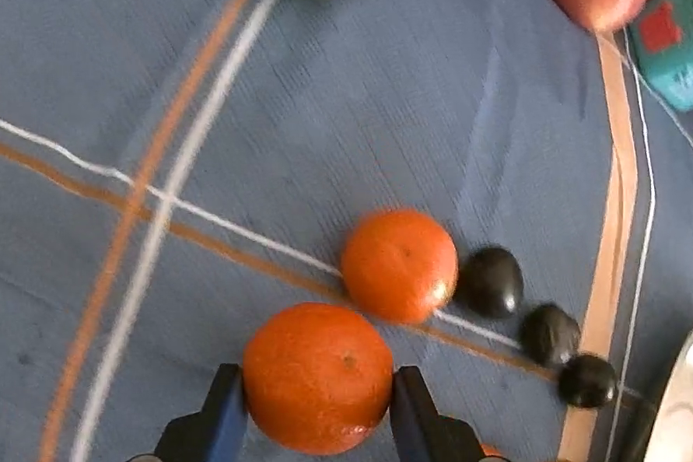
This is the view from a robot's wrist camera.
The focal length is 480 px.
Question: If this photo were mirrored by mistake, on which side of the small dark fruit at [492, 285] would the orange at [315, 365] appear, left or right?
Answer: right

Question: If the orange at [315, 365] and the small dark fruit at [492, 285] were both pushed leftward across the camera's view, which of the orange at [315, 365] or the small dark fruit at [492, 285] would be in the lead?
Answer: the orange

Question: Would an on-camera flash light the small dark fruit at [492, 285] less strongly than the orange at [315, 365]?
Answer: yes

